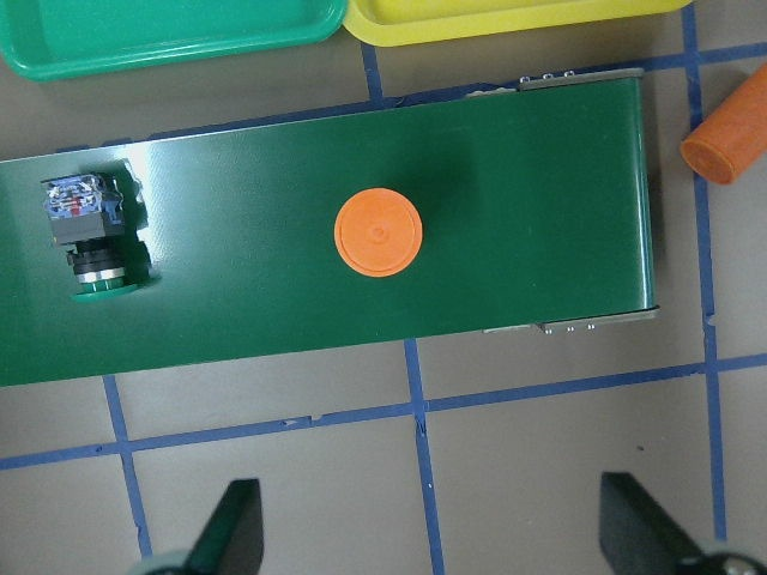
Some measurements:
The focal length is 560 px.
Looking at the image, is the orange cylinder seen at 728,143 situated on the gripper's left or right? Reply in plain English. To bring the tool in line with the orange cylinder seen at 728,143, nudge it right.
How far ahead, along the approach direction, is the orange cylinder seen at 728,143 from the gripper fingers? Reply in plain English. The orange cylinder seen at 728,143 lies ahead of the gripper tips, along the gripper axis, by 0.24 metres.
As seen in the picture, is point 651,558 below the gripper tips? Yes.
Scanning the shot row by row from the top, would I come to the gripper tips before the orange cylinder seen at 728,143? No.
